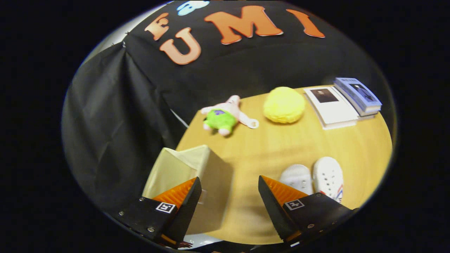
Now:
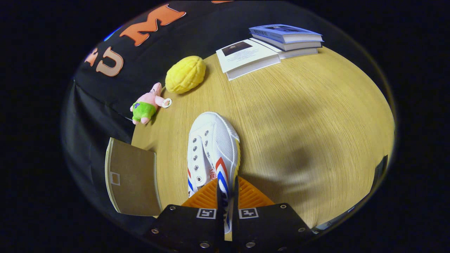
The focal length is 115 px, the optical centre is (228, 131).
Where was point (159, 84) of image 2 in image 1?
[237, 97]
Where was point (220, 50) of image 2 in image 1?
[310, 91]
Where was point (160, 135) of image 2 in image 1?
[245, 153]
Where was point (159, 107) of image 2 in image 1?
[238, 123]
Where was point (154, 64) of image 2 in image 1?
[234, 74]
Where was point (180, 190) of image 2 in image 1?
hidden
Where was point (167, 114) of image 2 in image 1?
[253, 135]
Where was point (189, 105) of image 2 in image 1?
[288, 137]
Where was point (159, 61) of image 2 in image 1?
[240, 73]
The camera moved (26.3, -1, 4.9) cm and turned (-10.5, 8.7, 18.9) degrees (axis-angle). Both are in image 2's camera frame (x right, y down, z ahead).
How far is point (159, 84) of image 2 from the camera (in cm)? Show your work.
Match in image 1: (237, 97)
Lens distortion: too large to triangulate
Depth by eye ≈ 51.6 cm
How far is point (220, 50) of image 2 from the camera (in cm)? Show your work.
Match in image 1: (310, 91)
Lens distortion: too large to triangulate
Depth by eye ≈ 35.9 cm
